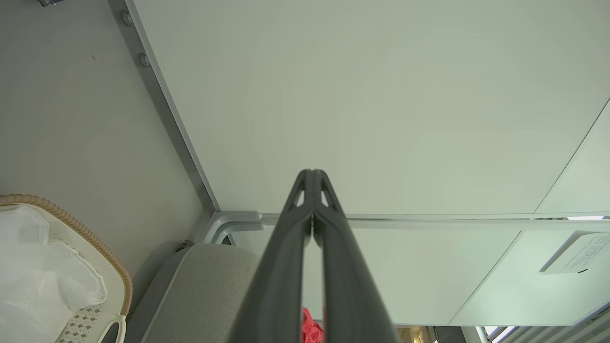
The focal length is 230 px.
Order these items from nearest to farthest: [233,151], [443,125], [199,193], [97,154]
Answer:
1. [97,154]
2. [443,125]
3. [233,151]
4. [199,193]

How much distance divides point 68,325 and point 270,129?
59.7 cm

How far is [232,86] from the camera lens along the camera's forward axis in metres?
0.600

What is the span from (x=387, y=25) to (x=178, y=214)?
32.71 inches

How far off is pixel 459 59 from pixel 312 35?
0.348 meters

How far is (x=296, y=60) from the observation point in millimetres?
560

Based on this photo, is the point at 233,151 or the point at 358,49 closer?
the point at 358,49

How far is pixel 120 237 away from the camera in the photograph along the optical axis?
0.562 m

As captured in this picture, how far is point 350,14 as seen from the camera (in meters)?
0.500

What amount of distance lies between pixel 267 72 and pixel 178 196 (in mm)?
526

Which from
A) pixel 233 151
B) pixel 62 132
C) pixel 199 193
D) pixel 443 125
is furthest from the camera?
pixel 199 193

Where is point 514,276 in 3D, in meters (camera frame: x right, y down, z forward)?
(0.850, 0.394, 0.893)

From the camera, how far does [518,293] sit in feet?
3.155

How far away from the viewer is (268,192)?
0.808 m

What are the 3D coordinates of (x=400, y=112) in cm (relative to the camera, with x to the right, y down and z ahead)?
(25.3, -18.3, 61.6)

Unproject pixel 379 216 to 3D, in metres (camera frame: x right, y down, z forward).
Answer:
(0.253, 0.125, 0.798)

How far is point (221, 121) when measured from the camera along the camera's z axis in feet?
2.157

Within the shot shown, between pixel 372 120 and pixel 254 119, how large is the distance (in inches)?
13.08

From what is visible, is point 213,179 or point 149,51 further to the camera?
point 213,179

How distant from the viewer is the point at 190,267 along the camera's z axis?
2.080ft

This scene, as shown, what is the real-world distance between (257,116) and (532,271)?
1.193 meters

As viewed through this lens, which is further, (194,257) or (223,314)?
(194,257)

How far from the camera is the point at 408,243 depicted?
824 mm
